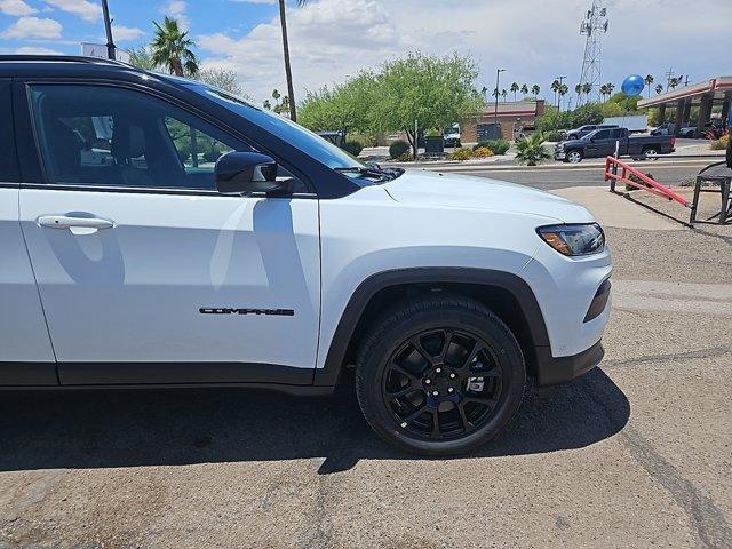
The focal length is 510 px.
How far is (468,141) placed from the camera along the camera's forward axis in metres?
73.8

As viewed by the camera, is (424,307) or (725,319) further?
(725,319)

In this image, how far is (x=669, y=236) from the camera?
7.54 metres

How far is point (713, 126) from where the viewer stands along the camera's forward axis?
142 ft

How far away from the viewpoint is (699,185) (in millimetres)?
8094

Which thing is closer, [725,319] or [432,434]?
[432,434]

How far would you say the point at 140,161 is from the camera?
240 cm

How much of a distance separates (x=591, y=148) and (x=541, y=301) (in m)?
27.5

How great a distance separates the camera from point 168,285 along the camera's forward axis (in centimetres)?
229

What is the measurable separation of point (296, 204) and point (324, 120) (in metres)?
46.5

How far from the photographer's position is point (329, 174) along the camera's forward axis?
7.79 ft

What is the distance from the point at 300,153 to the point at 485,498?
182 cm

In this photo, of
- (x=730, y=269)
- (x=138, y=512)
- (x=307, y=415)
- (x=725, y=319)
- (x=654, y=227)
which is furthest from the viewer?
(x=654, y=227)

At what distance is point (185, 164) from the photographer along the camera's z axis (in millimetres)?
2396

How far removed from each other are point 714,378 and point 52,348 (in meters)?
3.92

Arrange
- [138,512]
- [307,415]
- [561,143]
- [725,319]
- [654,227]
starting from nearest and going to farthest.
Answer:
[138,512]
[307,415]
[725,319]
[654,227]
[561,143]

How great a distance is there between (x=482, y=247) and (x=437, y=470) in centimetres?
113

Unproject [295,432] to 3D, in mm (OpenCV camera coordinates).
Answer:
(-395, 889, 2840)

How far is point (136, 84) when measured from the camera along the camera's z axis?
7.70 feet

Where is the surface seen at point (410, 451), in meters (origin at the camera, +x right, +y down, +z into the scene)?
(0.23, 0.90, 2.59)

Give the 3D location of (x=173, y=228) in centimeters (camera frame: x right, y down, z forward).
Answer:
(-86, -21, 225)

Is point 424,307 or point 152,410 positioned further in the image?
point 152,410

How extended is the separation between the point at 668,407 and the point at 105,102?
3.50m
